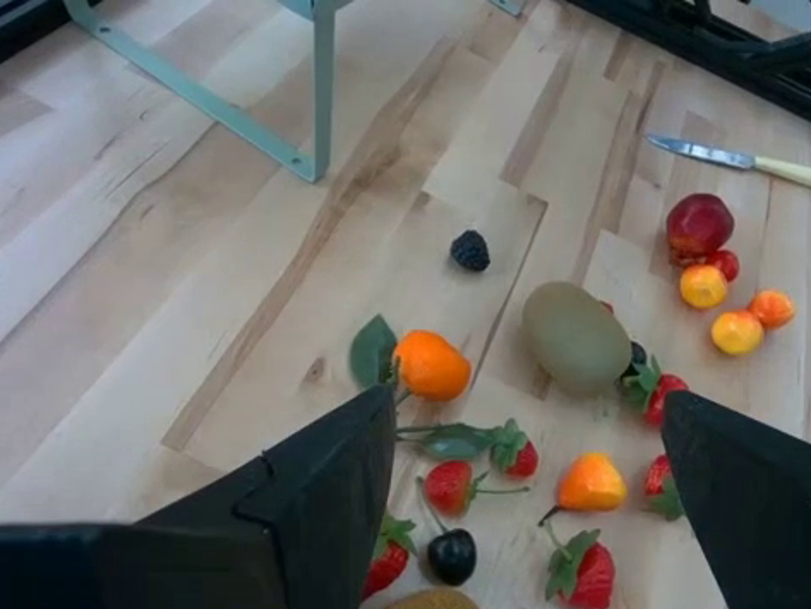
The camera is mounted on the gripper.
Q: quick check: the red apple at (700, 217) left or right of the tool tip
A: Right
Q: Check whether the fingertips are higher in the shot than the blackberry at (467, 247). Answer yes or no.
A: No
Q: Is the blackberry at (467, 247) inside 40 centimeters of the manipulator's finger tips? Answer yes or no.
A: Yes
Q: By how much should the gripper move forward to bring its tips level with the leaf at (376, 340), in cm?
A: About 20.0 centimeters
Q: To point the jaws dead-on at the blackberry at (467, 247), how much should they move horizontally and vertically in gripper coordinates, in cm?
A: Left 2.0 centimeters / down 2.7 centimeters
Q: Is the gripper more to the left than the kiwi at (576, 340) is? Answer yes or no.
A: Yes
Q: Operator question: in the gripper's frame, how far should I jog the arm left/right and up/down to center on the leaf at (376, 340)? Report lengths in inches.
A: Left 2.8 inches / down 2.7 inches
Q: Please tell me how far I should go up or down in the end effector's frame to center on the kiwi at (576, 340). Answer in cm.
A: Down 6.7 centimeters
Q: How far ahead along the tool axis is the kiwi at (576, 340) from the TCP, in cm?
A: About 19.7 centimeters
